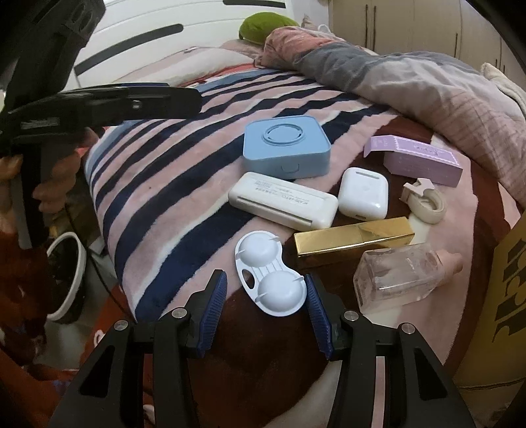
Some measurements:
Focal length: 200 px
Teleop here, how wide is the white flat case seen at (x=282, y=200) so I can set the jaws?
34mm
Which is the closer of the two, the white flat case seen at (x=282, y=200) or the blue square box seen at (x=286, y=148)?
the white flat case
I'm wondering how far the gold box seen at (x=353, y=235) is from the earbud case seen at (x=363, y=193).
44mm
